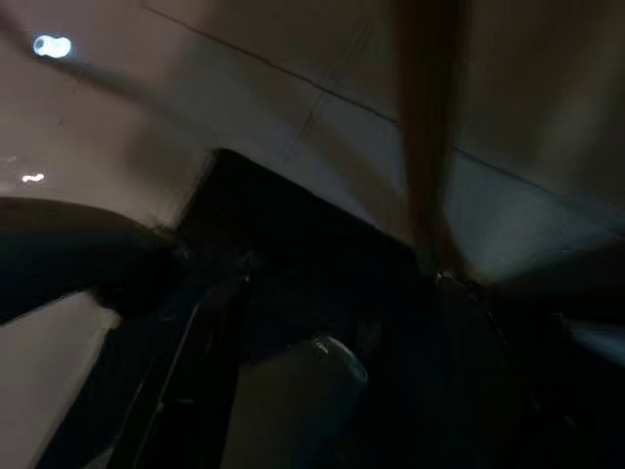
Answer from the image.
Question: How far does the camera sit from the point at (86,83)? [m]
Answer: Roughly 0.896 m.

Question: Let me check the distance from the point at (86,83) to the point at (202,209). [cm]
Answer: About 44.7 cm.

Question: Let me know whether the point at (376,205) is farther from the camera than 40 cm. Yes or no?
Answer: Yes

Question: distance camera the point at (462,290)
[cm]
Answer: 10.4 cm or so.

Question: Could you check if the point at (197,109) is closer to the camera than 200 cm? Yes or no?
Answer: Yes

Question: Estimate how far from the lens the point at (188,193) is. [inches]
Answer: That's 30.7 in.

